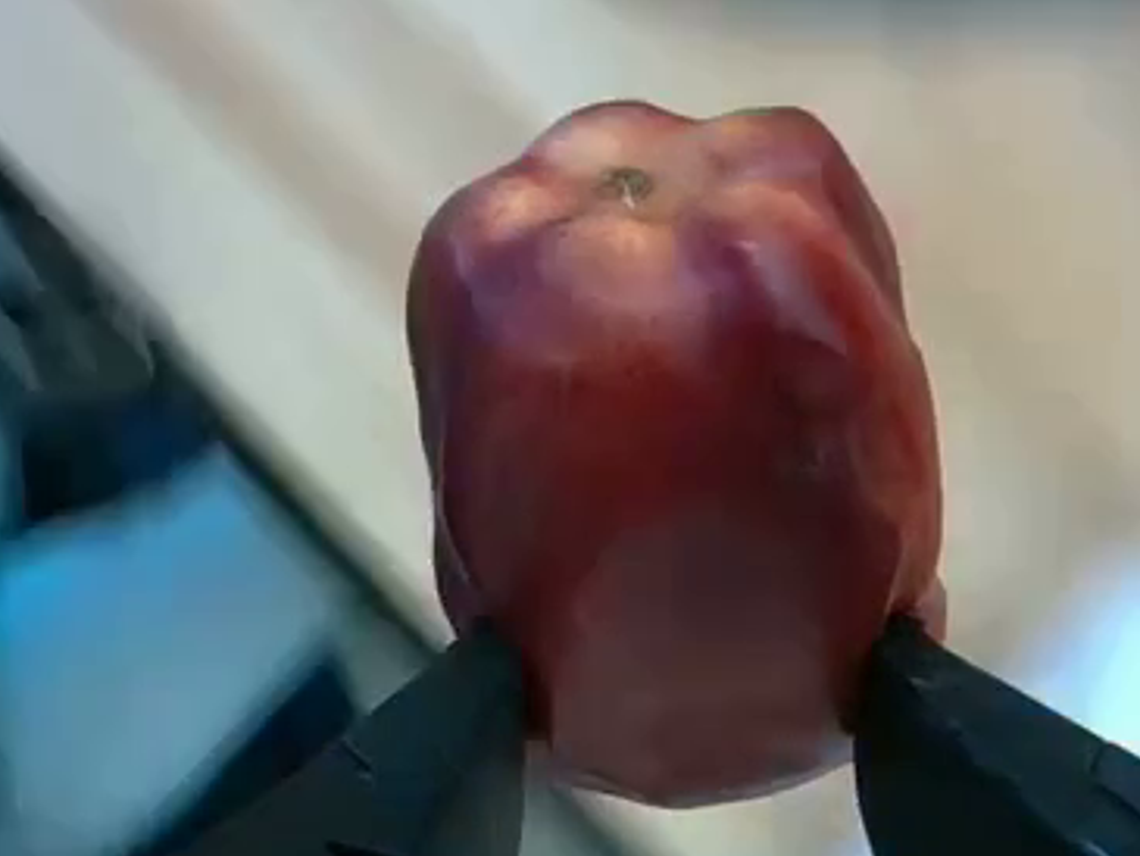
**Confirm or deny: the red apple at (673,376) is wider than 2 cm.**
Yes.

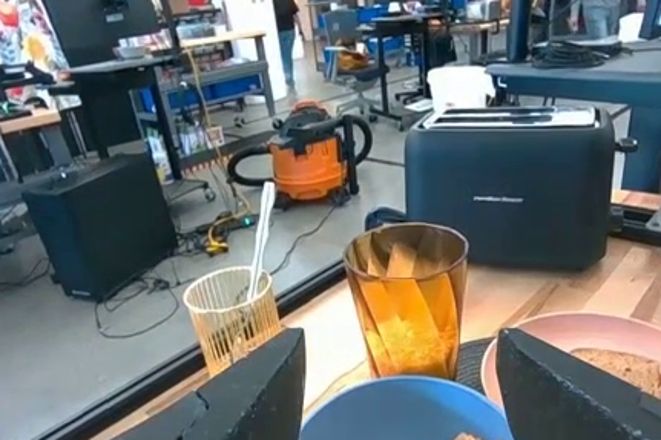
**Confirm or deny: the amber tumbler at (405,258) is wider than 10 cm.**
No.

